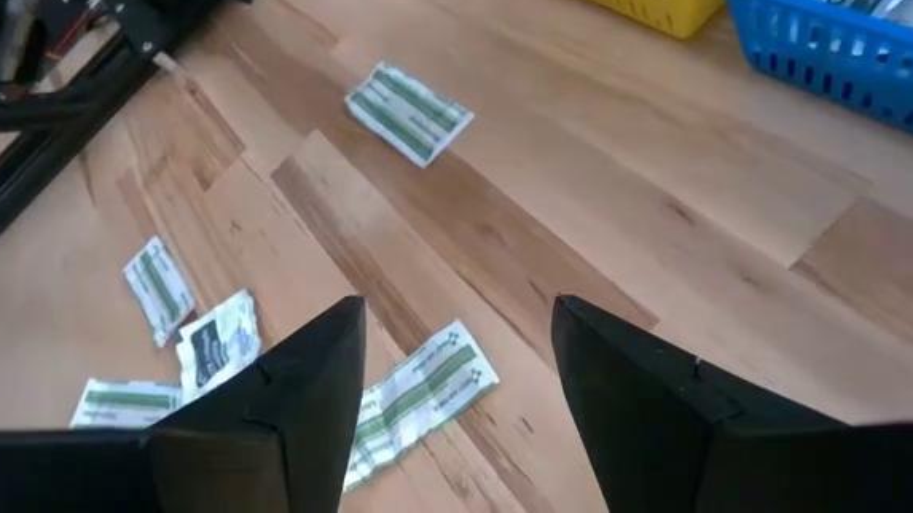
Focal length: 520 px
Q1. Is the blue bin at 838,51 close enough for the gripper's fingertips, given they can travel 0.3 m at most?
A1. yes

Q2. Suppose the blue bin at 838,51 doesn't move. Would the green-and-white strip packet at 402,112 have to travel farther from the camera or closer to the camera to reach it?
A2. closer

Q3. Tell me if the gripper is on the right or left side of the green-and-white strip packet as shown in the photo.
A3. right

